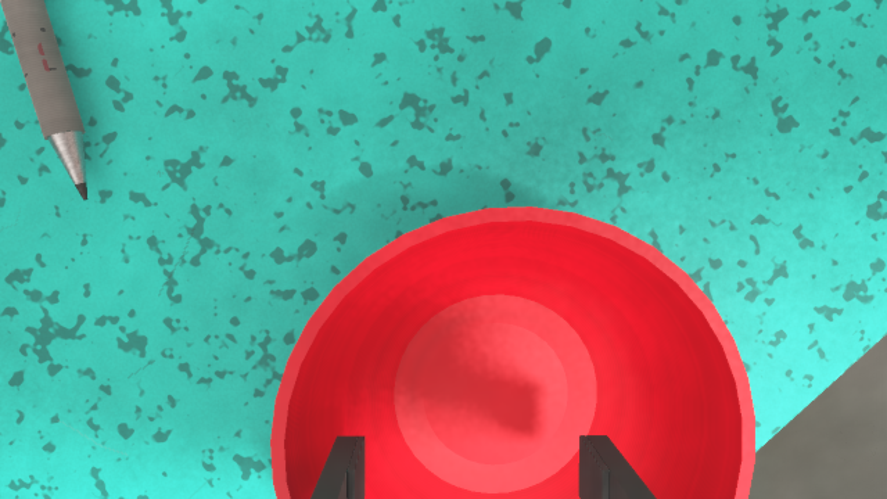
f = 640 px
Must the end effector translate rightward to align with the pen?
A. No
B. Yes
A
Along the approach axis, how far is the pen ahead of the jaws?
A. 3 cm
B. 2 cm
B
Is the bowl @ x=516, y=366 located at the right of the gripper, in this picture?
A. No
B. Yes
B
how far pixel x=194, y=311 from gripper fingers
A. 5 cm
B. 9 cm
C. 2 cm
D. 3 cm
B
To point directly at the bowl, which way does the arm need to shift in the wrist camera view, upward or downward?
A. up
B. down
A
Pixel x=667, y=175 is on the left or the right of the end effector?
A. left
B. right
B
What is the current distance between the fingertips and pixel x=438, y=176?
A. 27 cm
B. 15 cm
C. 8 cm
C
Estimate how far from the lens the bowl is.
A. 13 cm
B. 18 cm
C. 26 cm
B
